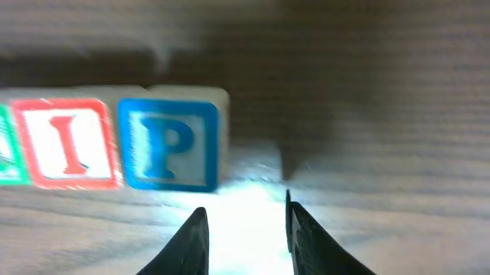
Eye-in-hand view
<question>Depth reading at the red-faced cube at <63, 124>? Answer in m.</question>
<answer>0.074</answer>
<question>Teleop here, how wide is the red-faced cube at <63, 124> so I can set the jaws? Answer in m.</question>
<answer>0.029</answer>
